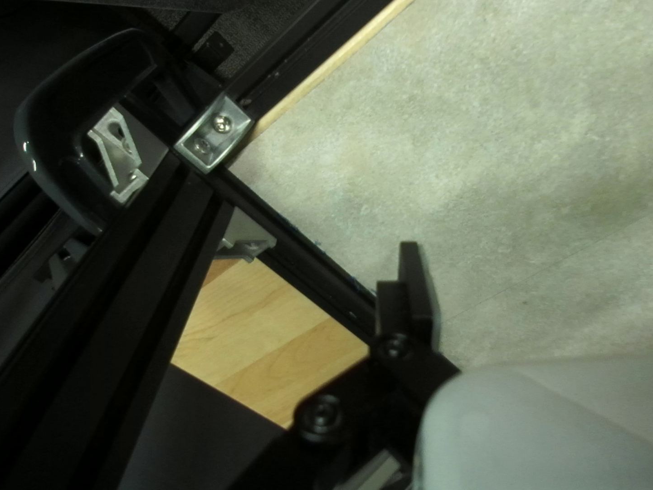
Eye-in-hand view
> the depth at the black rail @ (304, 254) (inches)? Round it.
11 in
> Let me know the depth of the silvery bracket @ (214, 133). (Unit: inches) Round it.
9 in
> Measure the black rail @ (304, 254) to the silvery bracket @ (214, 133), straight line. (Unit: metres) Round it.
0.08 m
